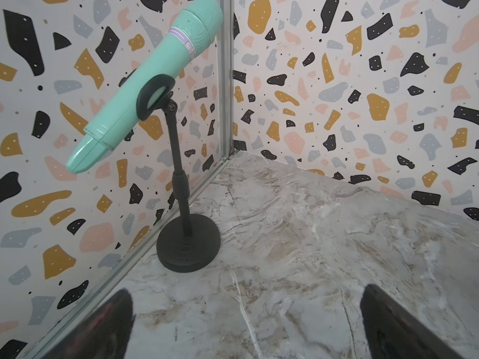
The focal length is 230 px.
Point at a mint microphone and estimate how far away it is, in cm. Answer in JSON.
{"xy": [191, 34], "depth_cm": 25.3}
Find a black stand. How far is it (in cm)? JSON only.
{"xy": [189, 239], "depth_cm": 41.3}
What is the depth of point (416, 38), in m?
0.417
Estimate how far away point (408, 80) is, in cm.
45.2
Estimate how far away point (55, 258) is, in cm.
34.3
